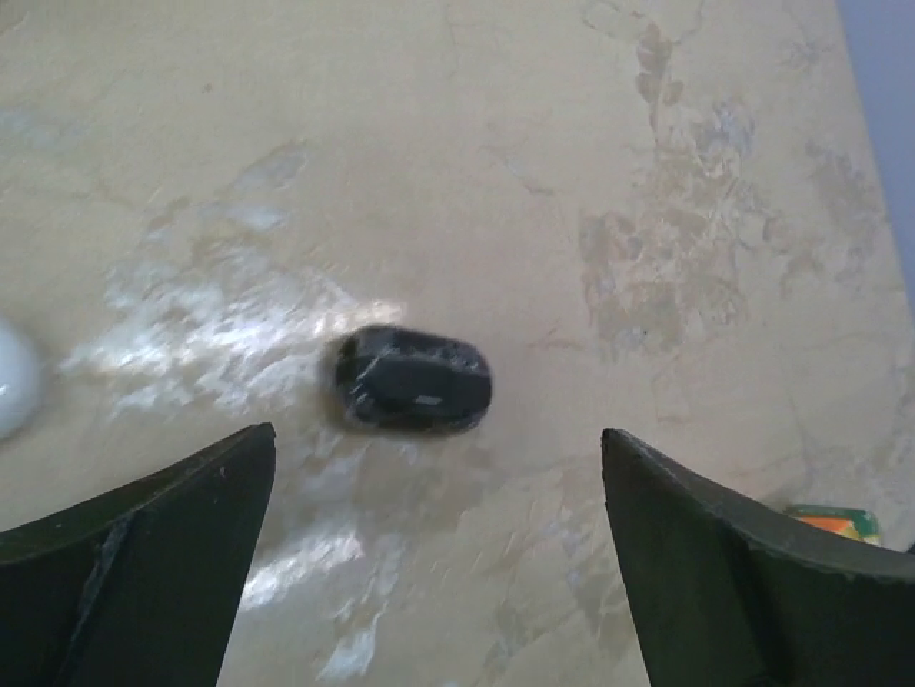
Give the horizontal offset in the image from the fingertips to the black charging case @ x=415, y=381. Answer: About 0.4 in left.
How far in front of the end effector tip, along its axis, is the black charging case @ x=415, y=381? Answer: 1.9 in.
